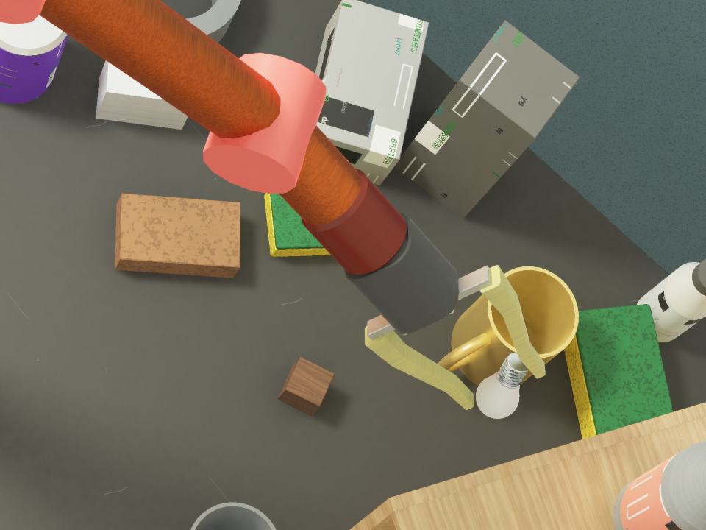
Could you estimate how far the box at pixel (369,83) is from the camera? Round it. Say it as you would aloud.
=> One hundred eighty-eight centimetres
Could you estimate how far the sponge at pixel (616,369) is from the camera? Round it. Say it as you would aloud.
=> One hundred eighty-eight centimetres
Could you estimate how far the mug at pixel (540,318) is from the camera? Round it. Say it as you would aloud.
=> One hundred eighty-nine centimetres
